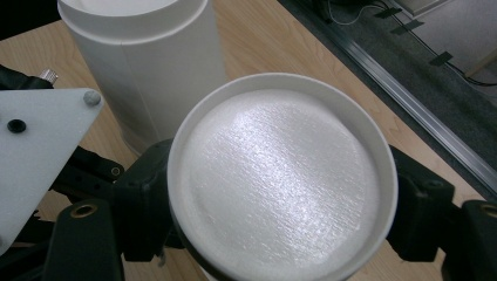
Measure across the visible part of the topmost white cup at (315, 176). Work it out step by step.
Real size ≈ 6.5 cm
Endpoints: (168, 176), (396, 176)
Apparent size = 396 − 168 = 228 px
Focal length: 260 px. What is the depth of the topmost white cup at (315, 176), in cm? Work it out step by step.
Distance from the camera = focal length × real size / apparent size = 260 × 6.5 / 228 = 7.4 cm
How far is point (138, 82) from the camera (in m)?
0.111
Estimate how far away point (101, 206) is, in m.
0.064
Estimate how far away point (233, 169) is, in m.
0.076
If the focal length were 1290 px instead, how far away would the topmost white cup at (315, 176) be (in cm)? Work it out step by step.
Distance from the camera = focal length × real size / apparent size = 1290 × 6.5 / 228 = 36.8 cm
